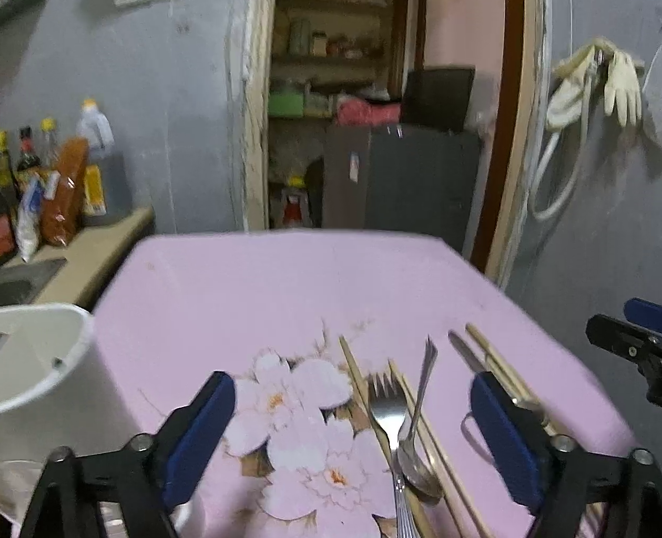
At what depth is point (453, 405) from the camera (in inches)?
8.38

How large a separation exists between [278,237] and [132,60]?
1.660ft

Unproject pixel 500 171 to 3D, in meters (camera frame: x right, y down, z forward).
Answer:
(0.502, -0.300, 0.845)

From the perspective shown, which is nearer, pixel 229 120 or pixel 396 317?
pixel 396 317

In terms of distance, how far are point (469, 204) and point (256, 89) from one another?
98.0cm

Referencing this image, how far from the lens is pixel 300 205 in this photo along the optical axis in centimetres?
166.8

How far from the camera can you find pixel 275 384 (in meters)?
0.226

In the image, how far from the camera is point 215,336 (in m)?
0.271

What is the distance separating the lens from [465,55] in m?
1.113

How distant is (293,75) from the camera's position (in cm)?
165.1

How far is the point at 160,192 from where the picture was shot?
0.607 meters

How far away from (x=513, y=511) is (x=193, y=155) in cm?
71.7

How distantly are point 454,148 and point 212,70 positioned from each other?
0.914 m

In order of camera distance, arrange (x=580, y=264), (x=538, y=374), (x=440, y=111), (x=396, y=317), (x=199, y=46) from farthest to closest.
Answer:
(x=440, y=111)
(x=580, y=264)
(x=199, y=46)
(x=396, y=317)
(x=538, y=374)

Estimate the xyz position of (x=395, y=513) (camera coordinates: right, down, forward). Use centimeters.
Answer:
(3.4, 13.6, 14.0)

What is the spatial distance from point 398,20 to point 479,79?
870 millimetres

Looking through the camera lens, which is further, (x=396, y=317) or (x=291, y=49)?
(x=291, y=49)

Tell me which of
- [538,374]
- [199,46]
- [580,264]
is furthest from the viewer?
[580,264]

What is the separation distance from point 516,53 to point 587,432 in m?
0.959

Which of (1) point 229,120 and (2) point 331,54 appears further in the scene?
(2) point 331,54

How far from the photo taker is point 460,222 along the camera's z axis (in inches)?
49.53

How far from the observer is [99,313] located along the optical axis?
0.936ft

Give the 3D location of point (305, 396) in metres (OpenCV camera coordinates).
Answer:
(-0.019, 0.091, 0.219)
